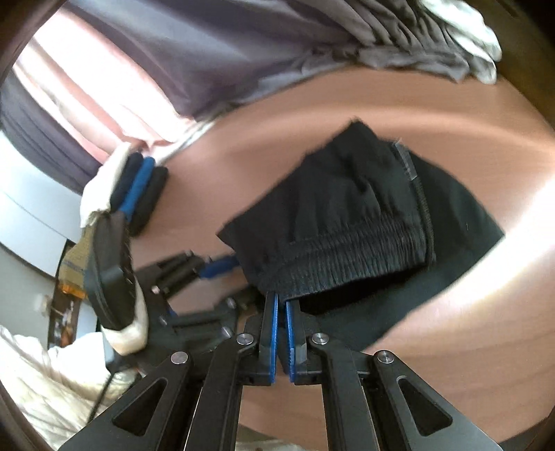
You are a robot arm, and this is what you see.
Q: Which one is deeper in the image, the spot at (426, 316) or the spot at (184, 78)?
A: The spot at (184, 78) is the farther one.
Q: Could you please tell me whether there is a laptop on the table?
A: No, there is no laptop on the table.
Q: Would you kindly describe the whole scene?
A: A wrist or gripper camera looks down at a wooden table where a dark piece of clothing lies loosely folded, with gripper fingers reaching towards it. Another robotic arm is beside it on the left. More fabric is piled along the far side of the table, and a small stack of folded cloths sits near the left edge.
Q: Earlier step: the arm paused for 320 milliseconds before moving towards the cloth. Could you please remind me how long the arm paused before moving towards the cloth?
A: The arm paused for 320 milliseconds.
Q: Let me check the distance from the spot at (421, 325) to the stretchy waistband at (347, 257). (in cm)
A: My estimate is 7.6 cm.
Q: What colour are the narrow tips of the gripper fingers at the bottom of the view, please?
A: The narrow tips are blue.
